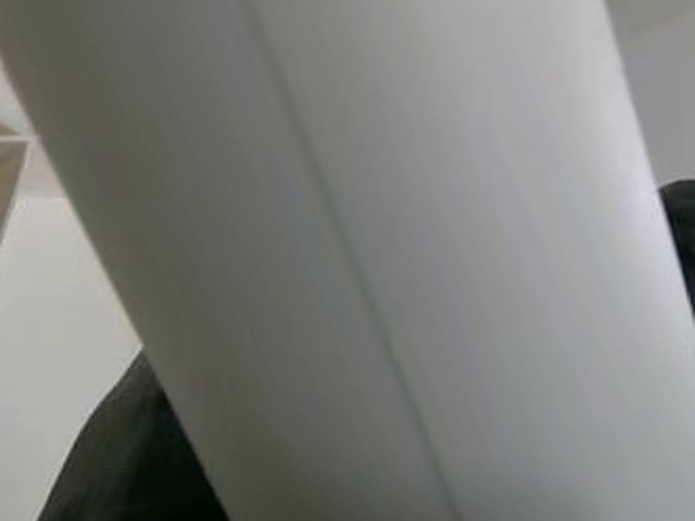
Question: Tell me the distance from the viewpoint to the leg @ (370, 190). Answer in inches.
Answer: 2.2 inches

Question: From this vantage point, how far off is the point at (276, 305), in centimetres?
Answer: 5.9 centimetres

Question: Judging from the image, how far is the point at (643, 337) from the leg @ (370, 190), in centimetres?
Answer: 2.1 centimetres

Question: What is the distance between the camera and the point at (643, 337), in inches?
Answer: 2.3 inches

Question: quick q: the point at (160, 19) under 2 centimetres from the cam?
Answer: No

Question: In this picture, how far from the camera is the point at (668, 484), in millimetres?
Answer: 58 millimetres

